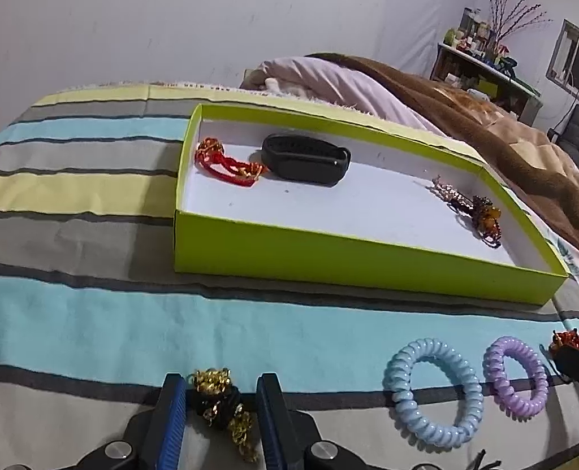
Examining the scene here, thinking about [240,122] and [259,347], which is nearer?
[259,347]

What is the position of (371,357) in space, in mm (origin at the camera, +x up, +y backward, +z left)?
(-54, -148, -39)

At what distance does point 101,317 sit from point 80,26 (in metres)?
1.150

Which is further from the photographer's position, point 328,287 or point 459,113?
point 459,113

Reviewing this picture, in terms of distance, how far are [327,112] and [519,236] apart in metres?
0.248

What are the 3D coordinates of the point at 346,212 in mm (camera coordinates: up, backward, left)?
(16, -231, -38)

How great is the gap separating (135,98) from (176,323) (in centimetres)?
28.9

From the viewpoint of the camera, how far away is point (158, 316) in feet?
0.448

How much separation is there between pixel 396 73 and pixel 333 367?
2.407 ft

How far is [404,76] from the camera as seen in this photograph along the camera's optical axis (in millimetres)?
699

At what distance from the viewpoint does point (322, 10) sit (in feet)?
4.462

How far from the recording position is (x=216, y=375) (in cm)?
11.4

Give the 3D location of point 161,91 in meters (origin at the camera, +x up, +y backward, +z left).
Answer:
(0.167, -0.350, 0.135)

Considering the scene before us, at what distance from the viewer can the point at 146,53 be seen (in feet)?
3.406

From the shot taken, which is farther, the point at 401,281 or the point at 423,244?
the point at 423,244

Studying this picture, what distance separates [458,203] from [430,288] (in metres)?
0.137

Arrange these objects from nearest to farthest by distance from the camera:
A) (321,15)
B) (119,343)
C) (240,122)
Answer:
(119,343), (240,122), (321,15)

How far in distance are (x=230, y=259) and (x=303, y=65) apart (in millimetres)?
607

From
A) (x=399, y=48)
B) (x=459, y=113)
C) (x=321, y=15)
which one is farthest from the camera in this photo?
(x=399, y=48)

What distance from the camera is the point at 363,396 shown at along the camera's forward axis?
0.132 metres

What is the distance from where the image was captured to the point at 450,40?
199.4 centimetres

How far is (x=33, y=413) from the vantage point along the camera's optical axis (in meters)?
0.088

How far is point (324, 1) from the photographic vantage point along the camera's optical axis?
4.372 ft
